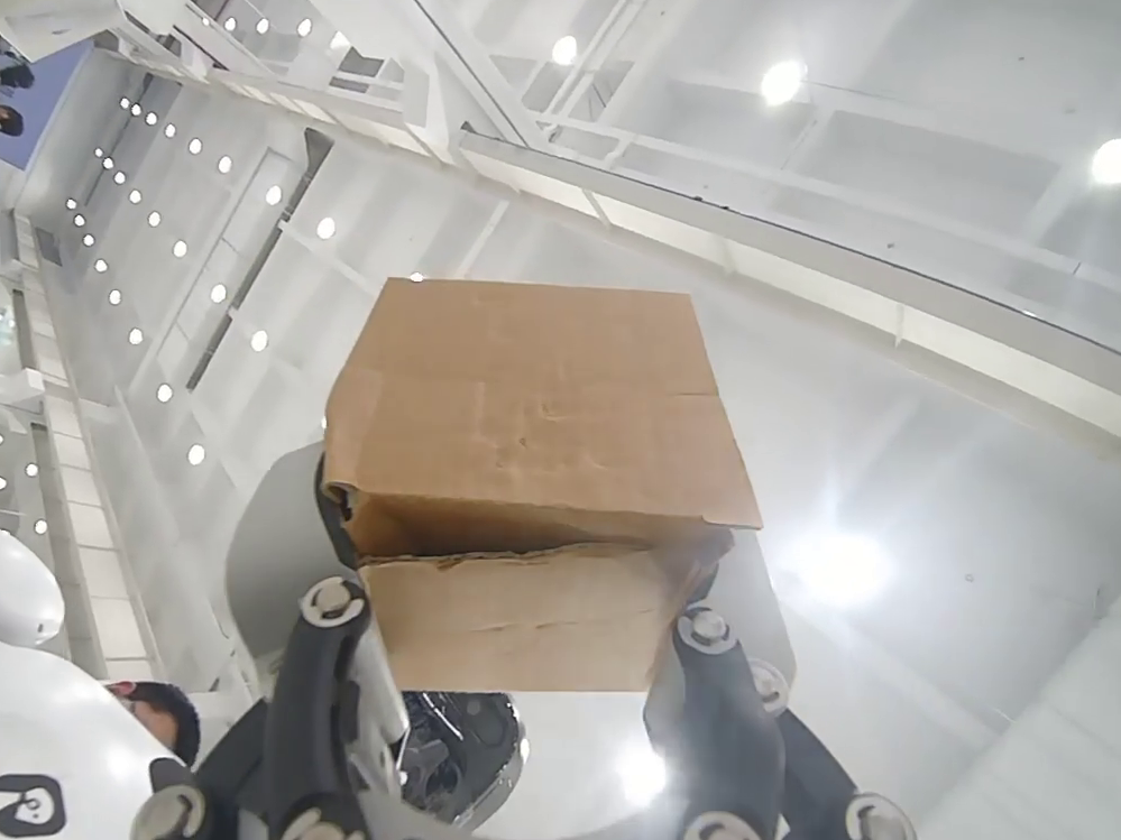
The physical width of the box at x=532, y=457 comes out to 7.7cm.
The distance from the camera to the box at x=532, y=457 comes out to 10.0cm.
